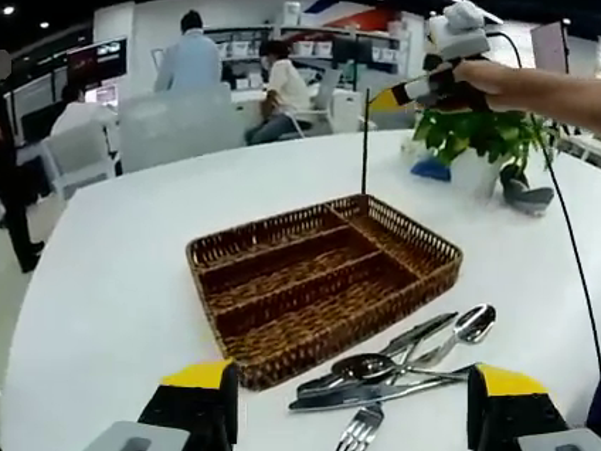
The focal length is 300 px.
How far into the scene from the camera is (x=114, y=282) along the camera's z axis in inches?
17.08

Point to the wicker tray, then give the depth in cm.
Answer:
[323,281], 38.0 cm

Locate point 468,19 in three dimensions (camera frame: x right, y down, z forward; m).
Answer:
(0.179, -0.239, 0.241)

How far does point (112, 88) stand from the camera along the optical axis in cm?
229.9

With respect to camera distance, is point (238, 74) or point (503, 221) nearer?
point (503, 221)

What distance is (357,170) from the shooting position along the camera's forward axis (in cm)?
82.9

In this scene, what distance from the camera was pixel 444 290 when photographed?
1.274ft

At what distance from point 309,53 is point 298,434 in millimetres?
5164

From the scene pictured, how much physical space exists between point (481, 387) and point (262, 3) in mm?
5631

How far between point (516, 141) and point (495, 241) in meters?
0.225

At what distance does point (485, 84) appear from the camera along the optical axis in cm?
26.5

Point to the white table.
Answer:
[112, 321]

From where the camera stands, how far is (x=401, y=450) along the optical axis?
21.0 cm

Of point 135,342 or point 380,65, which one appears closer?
point 135,342

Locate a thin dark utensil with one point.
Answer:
(364, 152)

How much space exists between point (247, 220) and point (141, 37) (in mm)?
5264

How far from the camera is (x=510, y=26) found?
349.0cm

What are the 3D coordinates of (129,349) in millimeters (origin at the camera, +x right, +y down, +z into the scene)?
(-230, 158, 322)

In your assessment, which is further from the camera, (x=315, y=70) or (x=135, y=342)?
(x=315, y=70)

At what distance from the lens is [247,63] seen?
4.492 m
